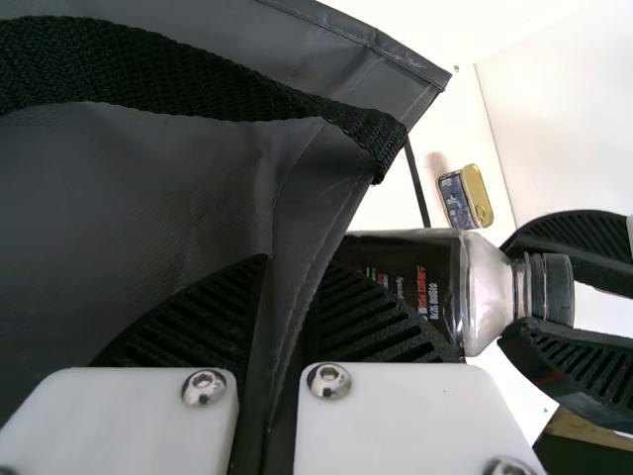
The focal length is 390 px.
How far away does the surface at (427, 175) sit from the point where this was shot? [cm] ~56.8 centimeters
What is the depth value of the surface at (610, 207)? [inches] ~24.5 inches
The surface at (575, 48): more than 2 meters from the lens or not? no
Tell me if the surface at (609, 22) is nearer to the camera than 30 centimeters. no
